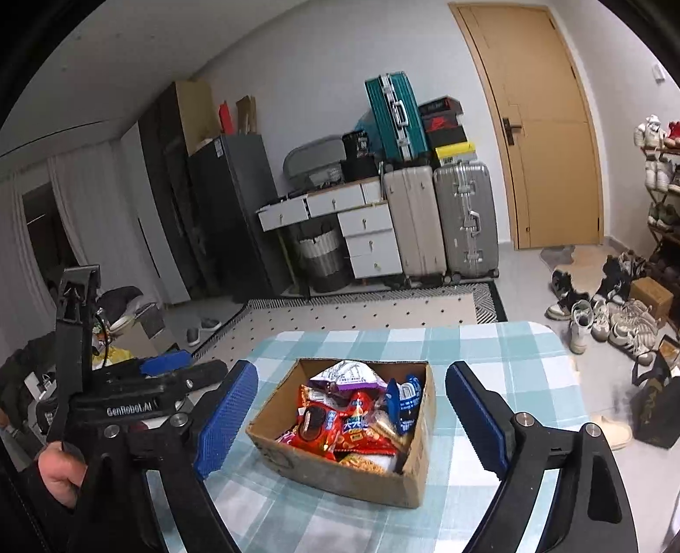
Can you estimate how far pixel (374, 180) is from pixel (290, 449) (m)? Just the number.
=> 1.6
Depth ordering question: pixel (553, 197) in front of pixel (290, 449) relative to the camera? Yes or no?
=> No.
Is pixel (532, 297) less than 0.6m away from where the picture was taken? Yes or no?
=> No.
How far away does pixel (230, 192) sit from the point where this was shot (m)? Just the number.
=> 1.9
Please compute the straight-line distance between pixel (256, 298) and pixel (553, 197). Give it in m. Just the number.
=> 2.7
